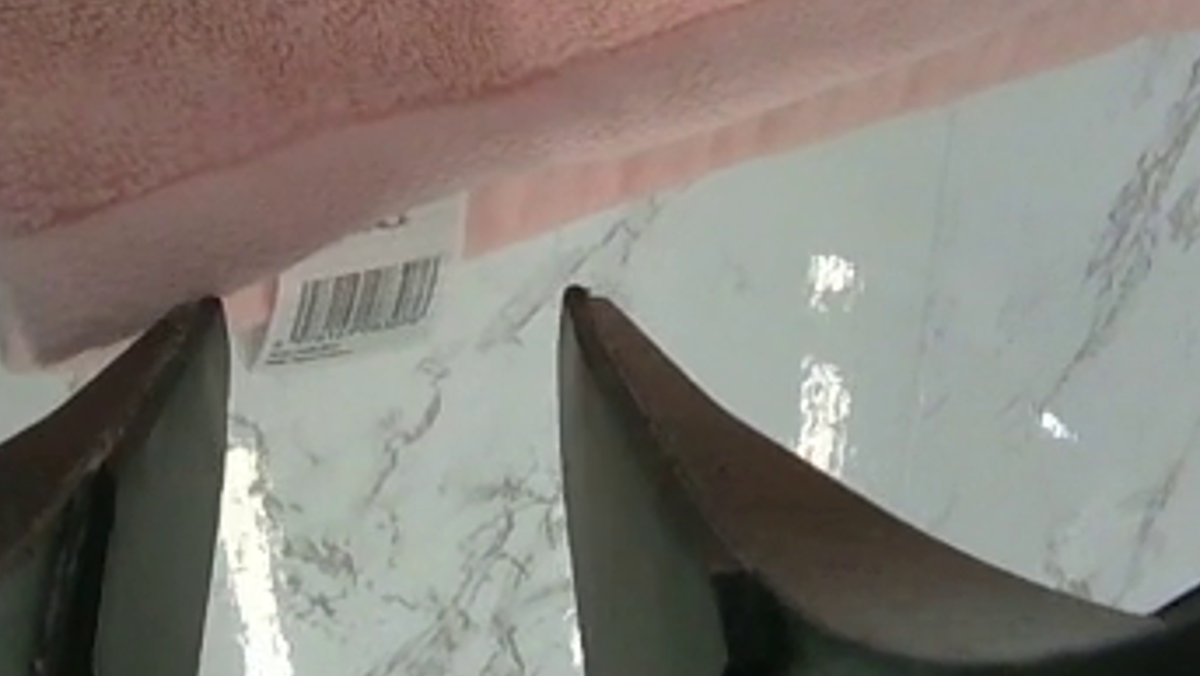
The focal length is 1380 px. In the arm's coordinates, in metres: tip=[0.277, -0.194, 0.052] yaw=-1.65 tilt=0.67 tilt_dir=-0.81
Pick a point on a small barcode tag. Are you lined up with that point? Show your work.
Small barcode tag: pixel (355, 302)
Spot straight below the gripper: (301, 252)
Error right in the image ≈ 0.015 m
Error up in the image ≈ -0.019 m
Image right, in the arm's axes = (cos(yaw), sin(yaw)) = (cos(-1.65), sin(-1.65)) = (-0.079, -0.997)
Image up, in the arm's axes = (-sin(yaw), cos(yaw)) = (0.997, -0.079)
Move = error right * image right + error up * image up = 0.015 * (-0.079, -0.997) + (-0.019) * (0.997, -0.079) = (-0.020, -0.013) m
New position = tip + move = (0.277, -0.194) + (-0.020, -0.013) = (0.257, -0.207) m
Length of the move = sqrt((-0.020)^2 + (-0.013)^2) = 0.024 m
Lined up (within 0.02 m)? 0.024 >= 0.02, so no
